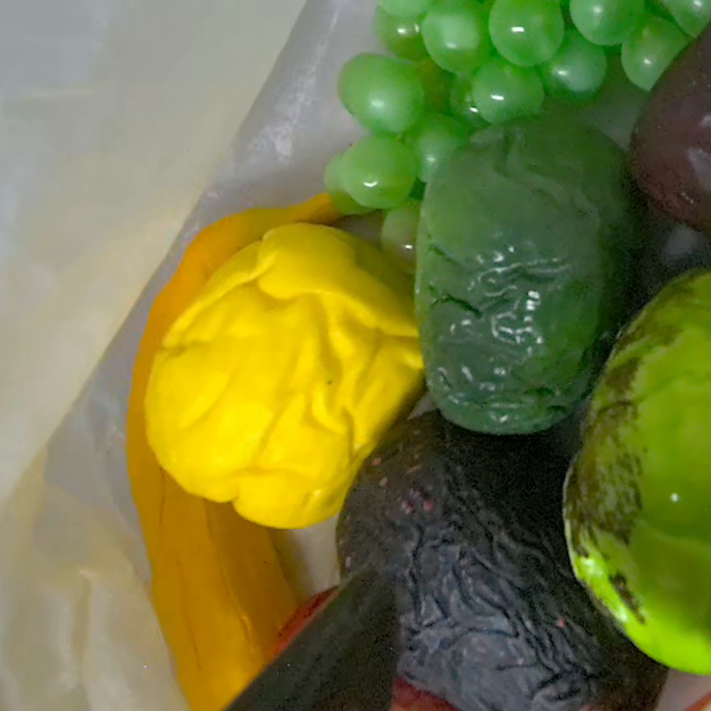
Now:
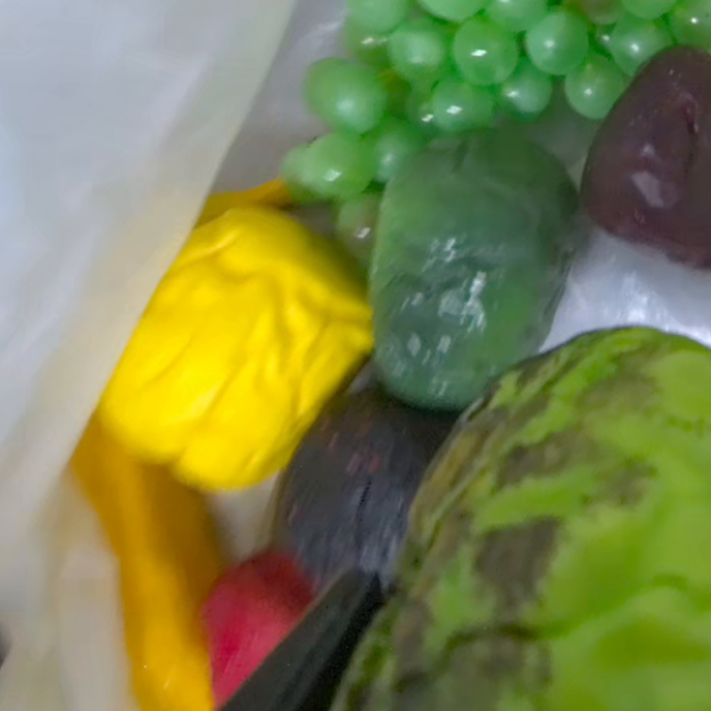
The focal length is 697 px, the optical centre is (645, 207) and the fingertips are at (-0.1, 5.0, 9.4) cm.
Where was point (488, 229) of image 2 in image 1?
[540, 236]
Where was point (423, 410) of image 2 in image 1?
[482, 436]
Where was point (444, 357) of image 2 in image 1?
[503, 381]
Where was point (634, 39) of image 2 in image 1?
out of view
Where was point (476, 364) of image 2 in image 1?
[538, 388]
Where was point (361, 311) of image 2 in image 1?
[411, 333]
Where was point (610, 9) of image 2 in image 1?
out of view
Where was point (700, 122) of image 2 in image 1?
out of view
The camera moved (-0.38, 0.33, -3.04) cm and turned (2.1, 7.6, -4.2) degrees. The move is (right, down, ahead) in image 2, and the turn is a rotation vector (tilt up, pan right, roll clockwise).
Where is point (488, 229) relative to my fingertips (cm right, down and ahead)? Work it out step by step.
Match in image 1: (540, 236)
Lens distortion: small
Without the rotation = (540, 236) rotated by (-2.1, -7.6, 4.2) degrees = (440, 251)
Shift in x = 440 - 488 = -48 px
Pixels from centre = 440 - 645 = -205 px
Depth = (focal length * move right - pixels from centre * move ahead) / shift = (697 * (-0.38) - (-205) * (-3.04)) / (-48) = (-264.86 - 623.2) / (-48) = -888.06 / (-48) = 18.5 cm
Right of the camera = (x - centre x) * depth / focal length = (488 - 645) * 18.5 / 697 = -4.2 cm
Down from the camera = (y - centre y) * depth / focal length = (229 - 207) * 18.5 / 697 = 0.6 cm
From the fingertips = (right, down, depth) - fingertips = (-4.2, 0.6, 18.5) - (-0.1, 5.0, 9.4) = (-4.1, -4.4, 9.1) cm
If I closed now, would that point be between the fingertips? no
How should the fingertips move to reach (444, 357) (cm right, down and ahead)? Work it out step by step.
Match in image 1: (503, 381)
Lens distortion: small
Without the rotation = (503, 381) rotated by (-2.1, -7.6, 4.2) degrees = (387, 401)
Shift in x = 387 - 444 = -57 px
Pixels from centre = 387 - 645 = -258 px
Depth = (focal length * move right - pixels from centre * move ahead) / shift = (697 * (-0.38) - (-258) * (-3.04)) / (-57) = (-264.86 - 784.32) / (-57) = -1049.18 / (-57) = 18.4 cm
Right of the camera ≈ -5.3 cm
Down from the camera ≈ 3.7 cm
From the fingertips = (right, down, depth) - fingertips = (-5.3, 3.7, 18.4) - (-0.1, 5.0, 9.4) = (-5.2, -1.3, 9.0) cm
If I closed now, would that point be between the fingertips? no
